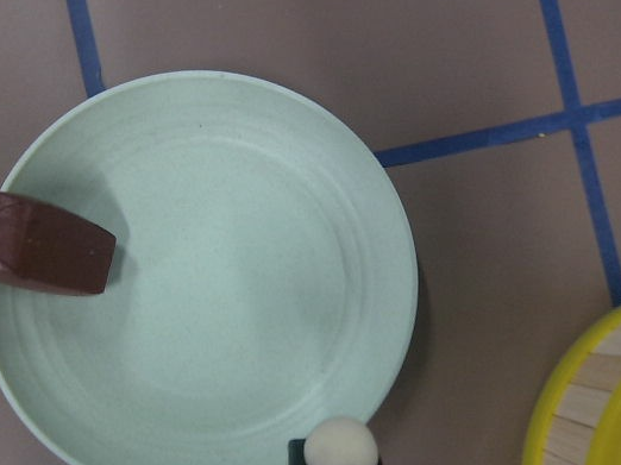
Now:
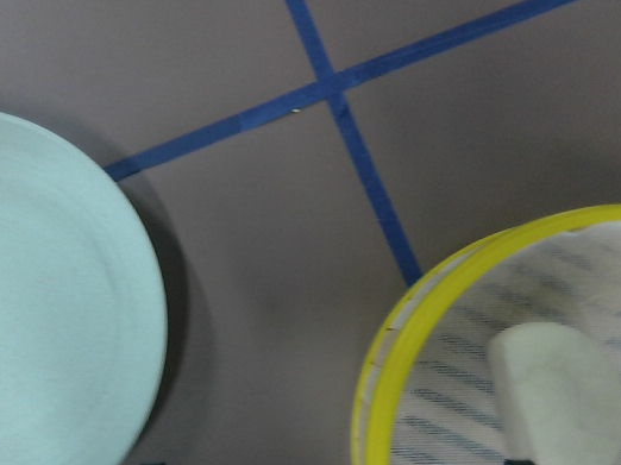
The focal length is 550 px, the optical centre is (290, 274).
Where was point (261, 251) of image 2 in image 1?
[487, 263]
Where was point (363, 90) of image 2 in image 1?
[605, 127]
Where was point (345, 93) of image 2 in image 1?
[588, 126]
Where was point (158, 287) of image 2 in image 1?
[407, 282]
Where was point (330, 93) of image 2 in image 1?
[574, 124]
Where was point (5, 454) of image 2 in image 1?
[219, 416]
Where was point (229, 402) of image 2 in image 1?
[436, 402]
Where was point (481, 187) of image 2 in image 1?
out of view
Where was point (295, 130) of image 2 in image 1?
[536, 153]
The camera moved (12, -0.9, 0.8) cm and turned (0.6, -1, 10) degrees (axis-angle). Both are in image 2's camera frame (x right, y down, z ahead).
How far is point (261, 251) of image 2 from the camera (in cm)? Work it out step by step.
In image 1: (487, 263)
Lens distortion: small
Corrected for the turn = (487, 263) rotated by (-0.6, 1, -10) degrees = (493, 234)
Shift in x = 493 - 261 = 232 px
Pixels from centre = 493 - 290 = 203 px
Depth = (focal length * move right - pixels from centre * move ahead) / shift = (550 * 12 - 203 * 0.8) / 232 = (6600 - 162.4) / 232 = 6437.6 / 232 = 27.7 cm
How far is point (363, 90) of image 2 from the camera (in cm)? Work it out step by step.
In image 1: (605, 127)
Lens distortion: small
Corrected for the turn = (605, 127) rotated by (-0.6, 1, -10) degrees = (587, 78)
Shift in x = 587 - 363 = 224 px
Pixels from centre = 587 - 290 = 297 px
Depth = (focal length * move right - pixels from centre * move ahead) / shift = (550 * 12 - 297 * 0.8) / 224 = (6600 - 237.6) / 224 = 6362.4 / 224 = 28.4 cm
